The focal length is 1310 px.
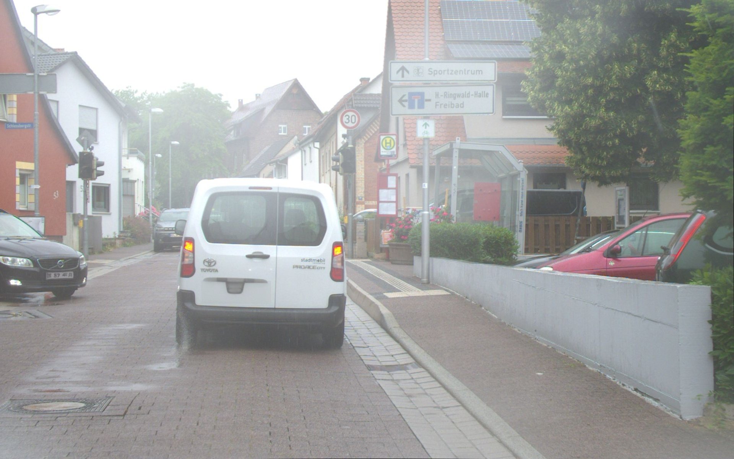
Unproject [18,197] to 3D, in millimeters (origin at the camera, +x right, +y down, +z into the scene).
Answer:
(-9902, -788, 37531)

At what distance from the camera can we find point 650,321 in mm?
9665

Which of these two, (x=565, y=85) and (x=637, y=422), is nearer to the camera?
(x=637, y=422)

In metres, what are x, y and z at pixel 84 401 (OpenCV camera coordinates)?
(-2.15, 1.35, 10.07)

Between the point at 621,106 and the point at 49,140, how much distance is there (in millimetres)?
14915

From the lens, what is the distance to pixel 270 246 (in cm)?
1306

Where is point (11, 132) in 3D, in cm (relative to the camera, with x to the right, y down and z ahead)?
(-1003, -260, 3719)

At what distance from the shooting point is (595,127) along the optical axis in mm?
24752

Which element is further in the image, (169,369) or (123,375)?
(169,369)

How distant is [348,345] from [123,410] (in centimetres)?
420

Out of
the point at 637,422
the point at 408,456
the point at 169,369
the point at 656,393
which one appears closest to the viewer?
the point at 408,456

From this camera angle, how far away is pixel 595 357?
37.3ft

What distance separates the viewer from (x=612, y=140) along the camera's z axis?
2476 cm

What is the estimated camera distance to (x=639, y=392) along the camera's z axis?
32.8 feet

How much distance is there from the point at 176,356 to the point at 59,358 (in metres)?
1.12

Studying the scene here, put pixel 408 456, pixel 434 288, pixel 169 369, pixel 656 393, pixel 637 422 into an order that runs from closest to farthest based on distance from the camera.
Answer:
pixel 408 456 → pixel 637 422 → pixel 656 393 → pixel 169 369 → pixel 434 288

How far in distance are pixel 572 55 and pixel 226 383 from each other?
16.9 meters

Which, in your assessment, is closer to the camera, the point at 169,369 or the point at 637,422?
the point at 637,422

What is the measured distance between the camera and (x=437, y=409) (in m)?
9.92

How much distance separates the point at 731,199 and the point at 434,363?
4.09 meters

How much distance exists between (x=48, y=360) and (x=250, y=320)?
197cm

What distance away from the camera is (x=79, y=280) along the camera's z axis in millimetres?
20849

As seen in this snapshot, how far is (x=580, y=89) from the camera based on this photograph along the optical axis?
25.3 m
